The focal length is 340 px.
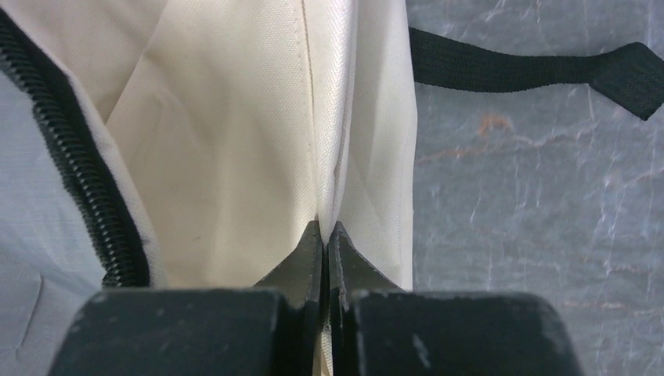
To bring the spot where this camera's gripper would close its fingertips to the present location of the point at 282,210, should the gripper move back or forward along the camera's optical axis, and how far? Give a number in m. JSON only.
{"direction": "forward", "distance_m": 0.033}

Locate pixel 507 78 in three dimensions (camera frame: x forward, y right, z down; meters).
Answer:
(0.180, 0.095, -0.059)

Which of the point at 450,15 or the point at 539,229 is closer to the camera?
the point at 450,15

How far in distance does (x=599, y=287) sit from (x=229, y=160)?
24.3cm

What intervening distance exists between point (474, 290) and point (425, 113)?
0.117 m

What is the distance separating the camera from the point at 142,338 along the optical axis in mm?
32

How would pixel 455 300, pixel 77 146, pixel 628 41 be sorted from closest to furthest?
pixel 455 300, pixel 77 146, pixel 628 41

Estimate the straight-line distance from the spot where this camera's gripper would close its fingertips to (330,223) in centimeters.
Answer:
1.6

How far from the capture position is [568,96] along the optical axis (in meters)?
0.184

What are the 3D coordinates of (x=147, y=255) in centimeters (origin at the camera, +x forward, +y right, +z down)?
(13.3, -7.2, 2.6)

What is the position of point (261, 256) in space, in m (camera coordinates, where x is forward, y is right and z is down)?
(0.191, -0.039, 0.038)

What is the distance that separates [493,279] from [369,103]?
137mm

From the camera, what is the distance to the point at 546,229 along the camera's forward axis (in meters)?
0.205

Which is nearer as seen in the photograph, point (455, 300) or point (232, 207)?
point (455, 300)

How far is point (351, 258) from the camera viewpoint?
0.099m

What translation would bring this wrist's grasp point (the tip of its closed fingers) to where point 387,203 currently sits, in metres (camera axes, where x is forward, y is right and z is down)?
(0.037, 0.033, -0.009)

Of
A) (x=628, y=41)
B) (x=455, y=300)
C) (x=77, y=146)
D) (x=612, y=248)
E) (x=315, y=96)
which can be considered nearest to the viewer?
(x=455, y=300)

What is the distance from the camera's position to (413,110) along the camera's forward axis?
0.176 m

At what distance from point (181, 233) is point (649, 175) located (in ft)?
0.895

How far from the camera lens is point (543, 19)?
6.85 inches

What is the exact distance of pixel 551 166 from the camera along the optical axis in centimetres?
19.4

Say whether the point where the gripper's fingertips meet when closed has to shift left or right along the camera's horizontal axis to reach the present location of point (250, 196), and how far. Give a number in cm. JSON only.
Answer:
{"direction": "left", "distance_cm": 4.2}

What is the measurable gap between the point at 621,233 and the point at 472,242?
0.091m

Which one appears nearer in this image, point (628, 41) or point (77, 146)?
point (77, 146)

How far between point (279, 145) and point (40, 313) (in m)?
0.190

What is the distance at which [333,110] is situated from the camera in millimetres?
144

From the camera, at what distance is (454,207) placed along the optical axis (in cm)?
20.1
